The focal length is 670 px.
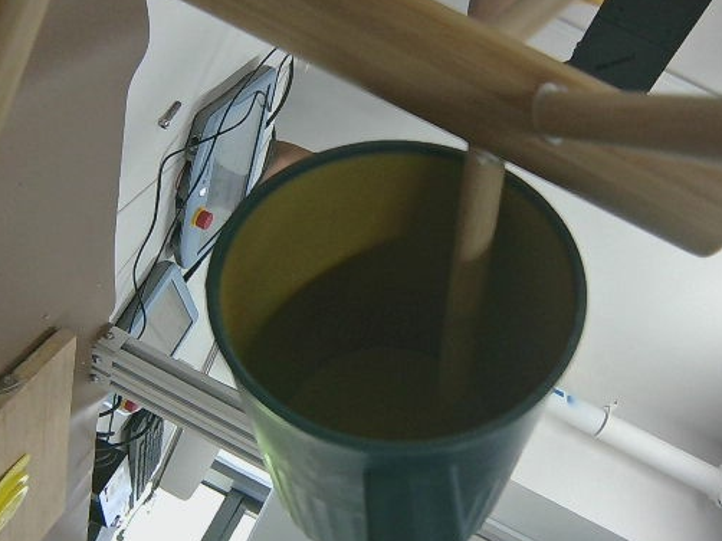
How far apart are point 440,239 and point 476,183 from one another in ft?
0.089

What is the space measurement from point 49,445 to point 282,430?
0.592m

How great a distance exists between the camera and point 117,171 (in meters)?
0.523

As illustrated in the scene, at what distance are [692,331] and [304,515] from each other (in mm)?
2908

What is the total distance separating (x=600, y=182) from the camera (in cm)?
14.4

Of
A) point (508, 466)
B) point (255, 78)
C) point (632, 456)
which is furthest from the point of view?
point (632, 456)

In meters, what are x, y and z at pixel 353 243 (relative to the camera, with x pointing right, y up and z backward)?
(-0.002, 0.007, -0.177)

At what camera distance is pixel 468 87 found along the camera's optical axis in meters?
0.144

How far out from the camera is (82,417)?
709mm

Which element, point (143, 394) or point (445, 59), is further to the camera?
point (143, 394)

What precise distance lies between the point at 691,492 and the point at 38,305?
115.41 inches

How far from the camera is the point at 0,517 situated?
568 millimetres

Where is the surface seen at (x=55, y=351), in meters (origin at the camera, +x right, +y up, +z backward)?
(-0.248, -0.066, -0.544)

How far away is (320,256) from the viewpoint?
0.175 meters

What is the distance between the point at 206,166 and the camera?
3.073 ft

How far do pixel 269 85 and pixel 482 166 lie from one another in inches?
37.38

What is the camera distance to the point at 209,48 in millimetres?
837

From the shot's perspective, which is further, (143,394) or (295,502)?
(143,394)

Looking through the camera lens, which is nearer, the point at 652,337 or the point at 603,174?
the point at 603,174

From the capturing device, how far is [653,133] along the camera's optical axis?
11.0 cm

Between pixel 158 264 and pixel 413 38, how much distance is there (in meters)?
0.944

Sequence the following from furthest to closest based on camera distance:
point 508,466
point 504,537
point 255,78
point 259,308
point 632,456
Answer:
point 632,456
point 255,78
point 504,537
point 259,308
point 508,466

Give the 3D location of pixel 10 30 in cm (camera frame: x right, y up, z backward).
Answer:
(-7.4, 5.1, -14.1)
